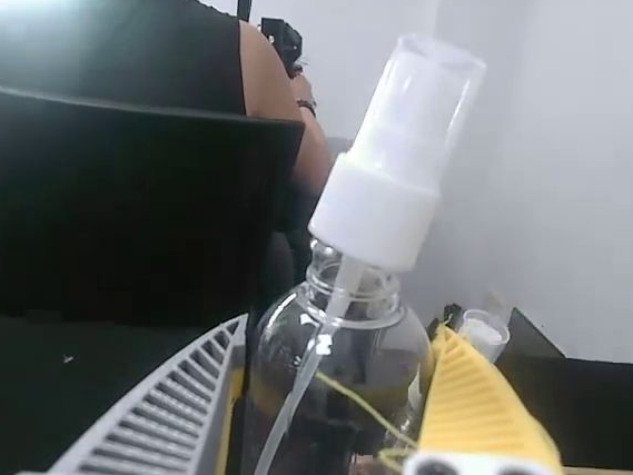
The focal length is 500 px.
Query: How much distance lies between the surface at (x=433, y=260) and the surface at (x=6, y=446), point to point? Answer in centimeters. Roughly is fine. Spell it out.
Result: one hundred sixty-one centimetres
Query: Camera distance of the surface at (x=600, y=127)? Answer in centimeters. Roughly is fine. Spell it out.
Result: one hundred fourteen centimetres
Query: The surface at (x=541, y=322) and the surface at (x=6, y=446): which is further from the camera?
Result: the surface at (x=541, y=322)
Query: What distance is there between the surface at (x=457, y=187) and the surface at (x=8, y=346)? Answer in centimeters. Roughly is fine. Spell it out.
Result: one hundred forty-nine centimetres
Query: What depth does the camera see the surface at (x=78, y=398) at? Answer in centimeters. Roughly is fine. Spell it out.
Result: thirty-five centimetres
